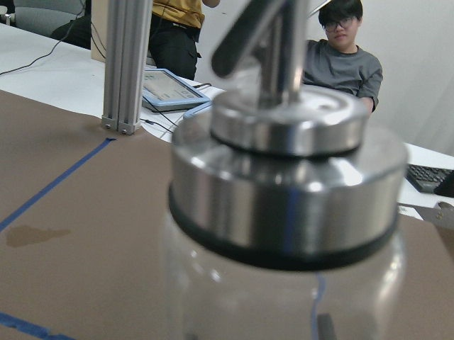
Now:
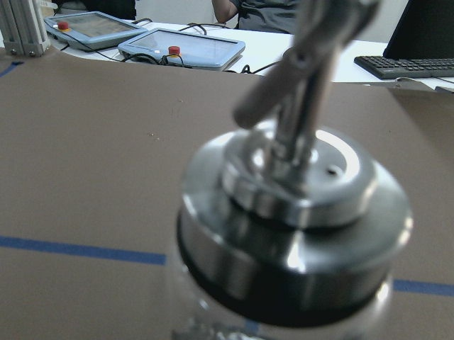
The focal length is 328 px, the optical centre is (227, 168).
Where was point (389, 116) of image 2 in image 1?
[436, 261]
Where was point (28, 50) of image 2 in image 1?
[121, 128]
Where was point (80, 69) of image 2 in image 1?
[163, 154]
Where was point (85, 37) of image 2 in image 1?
[155, 99]
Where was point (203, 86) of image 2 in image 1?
hidden
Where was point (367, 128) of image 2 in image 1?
[418, 274]
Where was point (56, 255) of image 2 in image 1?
out of view
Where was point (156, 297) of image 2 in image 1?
out of view
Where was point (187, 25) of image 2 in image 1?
hidden
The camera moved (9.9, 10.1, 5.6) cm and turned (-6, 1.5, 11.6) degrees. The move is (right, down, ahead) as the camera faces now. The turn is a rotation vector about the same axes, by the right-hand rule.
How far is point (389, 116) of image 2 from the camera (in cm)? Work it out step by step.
Match in image 1: (436, 261)
Lens distortion: small
With the camera's turn undone = (436, 261) rotated by (6, -1.5, -11.6) degrees = (431, 183)
Parallax in y = 183 - 116 = 67 px
Pixels from centre = 183 - 168 = 15 px
Depth = (focal length * move down - pixels from centre * move ahead) / parallax = (328 * 10.1 - 15 * 5.6) / 67 = (3312.8 - 84) / 67 = 3228.8 / 67 = 48.2 cm
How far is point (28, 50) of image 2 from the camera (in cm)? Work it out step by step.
Match in image 1: (121, 128)
Lens distortion: small
With the camera's turn undone = (121, 128) rotated by (6, -1.5, -11.6) degrees = (100, 116)
Parallax in x = 100 - 28 = 72 px
Pixels from centre = 100 - 227 = -127 px
Depth = (focal length * move right - pixels from centre * move ahead) / parallax = (328 * 9.9 - (-127) * 5.6) / 72 = (3247.2 - (-711.2)) / 72 = 3958.4 / 72 = 55.0 cm
